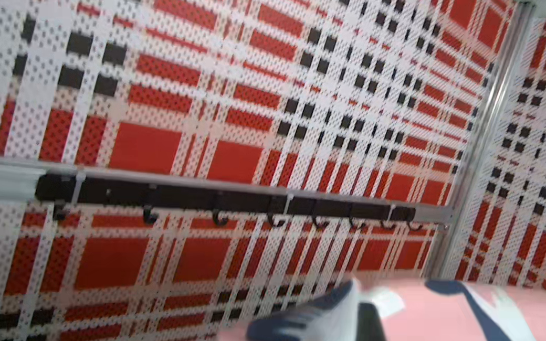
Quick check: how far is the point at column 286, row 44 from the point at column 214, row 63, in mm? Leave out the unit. 103
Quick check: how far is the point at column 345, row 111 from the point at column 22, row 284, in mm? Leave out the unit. 460
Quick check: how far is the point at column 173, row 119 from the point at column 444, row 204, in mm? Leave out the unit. 639
